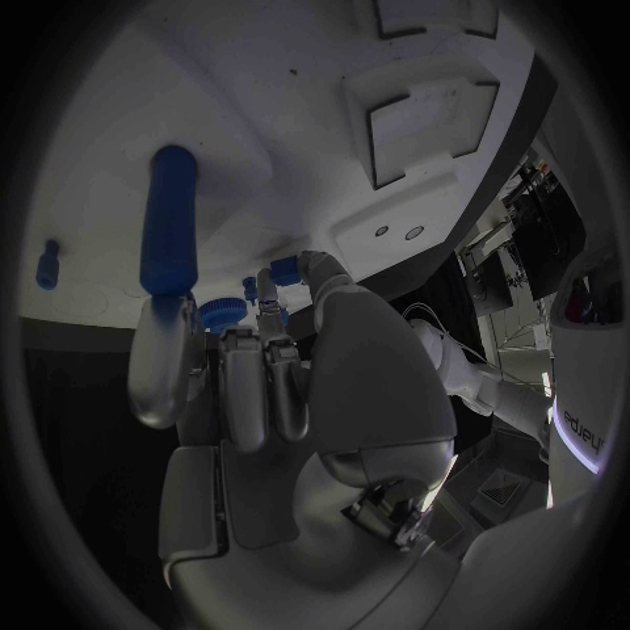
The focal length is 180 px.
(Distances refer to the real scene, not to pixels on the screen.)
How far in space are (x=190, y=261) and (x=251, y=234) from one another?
8.1cm

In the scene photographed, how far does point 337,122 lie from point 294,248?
0.299 feet

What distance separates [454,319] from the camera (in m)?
1.16

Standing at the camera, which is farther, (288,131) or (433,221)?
(433,221)

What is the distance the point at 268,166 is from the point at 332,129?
0.109ft

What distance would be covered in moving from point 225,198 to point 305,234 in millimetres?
75

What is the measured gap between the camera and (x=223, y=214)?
0.235 ft

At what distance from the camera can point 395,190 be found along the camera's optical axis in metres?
0.11

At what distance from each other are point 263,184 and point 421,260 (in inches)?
13.36

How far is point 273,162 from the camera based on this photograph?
7.1 centimetres

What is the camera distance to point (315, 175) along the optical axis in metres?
0.09

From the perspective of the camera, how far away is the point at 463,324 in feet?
3.61

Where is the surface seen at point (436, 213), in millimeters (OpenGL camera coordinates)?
(125, 80, -137)

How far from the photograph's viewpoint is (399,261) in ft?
0.84

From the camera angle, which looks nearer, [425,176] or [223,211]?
[223,211]

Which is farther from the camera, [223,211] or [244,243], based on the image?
[244,243]

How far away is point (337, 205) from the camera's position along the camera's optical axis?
0.11m

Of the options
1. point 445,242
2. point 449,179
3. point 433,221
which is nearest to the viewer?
point 449,179

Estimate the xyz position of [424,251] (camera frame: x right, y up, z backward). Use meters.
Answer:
(0.196, 0.087, -0.258)

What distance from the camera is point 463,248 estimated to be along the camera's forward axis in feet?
3.67

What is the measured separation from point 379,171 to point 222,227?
0.299ft

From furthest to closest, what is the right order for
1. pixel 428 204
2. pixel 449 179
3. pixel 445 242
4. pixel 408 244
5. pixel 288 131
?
pixel 445 242 → pixel 408 244 → pixel 428 204 → pixel 449 179 → pixel 288 131

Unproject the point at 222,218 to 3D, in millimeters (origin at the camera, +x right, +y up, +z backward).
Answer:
(-42, 37, -73)
